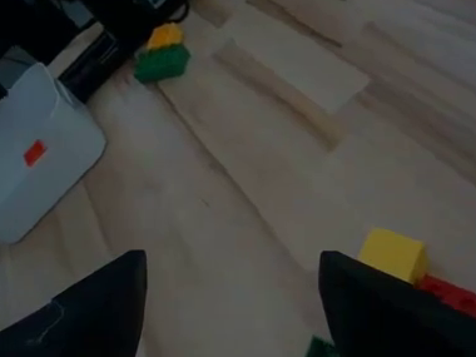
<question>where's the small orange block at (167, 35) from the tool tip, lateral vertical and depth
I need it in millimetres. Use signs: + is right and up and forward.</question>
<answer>(-48, 64, 416)</answer>
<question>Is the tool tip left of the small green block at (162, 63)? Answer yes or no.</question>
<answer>no</answer>
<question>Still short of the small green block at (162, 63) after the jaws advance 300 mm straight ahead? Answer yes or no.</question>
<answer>yes</answer>
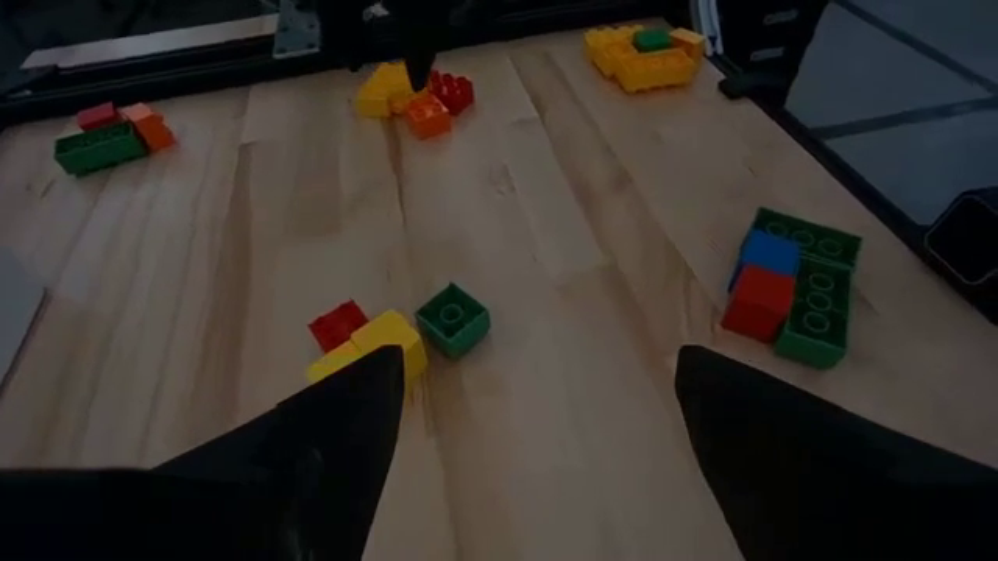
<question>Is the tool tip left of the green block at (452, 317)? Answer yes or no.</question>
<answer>no</answer>
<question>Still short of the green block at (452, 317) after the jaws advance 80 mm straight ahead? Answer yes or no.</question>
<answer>yes</answer>
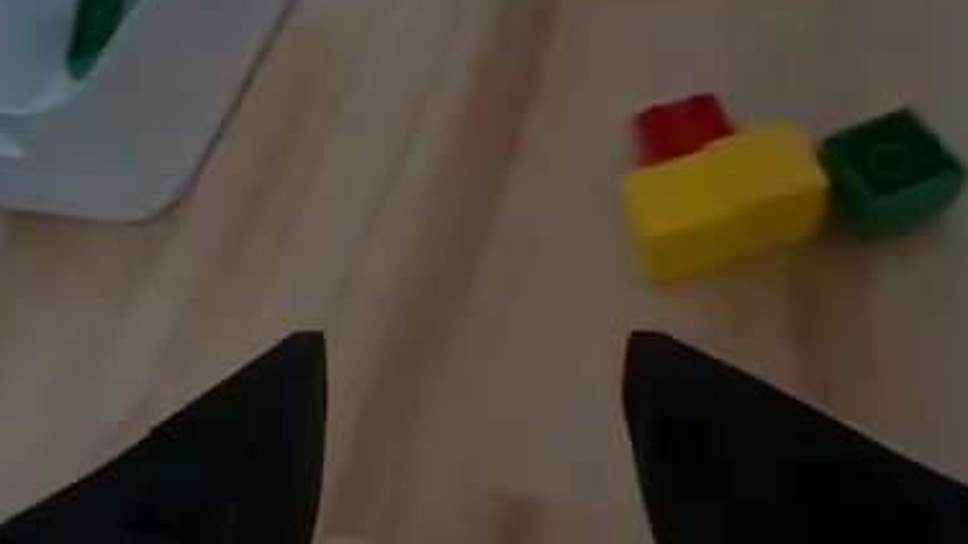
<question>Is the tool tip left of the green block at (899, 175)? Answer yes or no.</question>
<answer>yes</answer>
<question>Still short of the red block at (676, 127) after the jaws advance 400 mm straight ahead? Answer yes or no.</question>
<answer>no</answer>
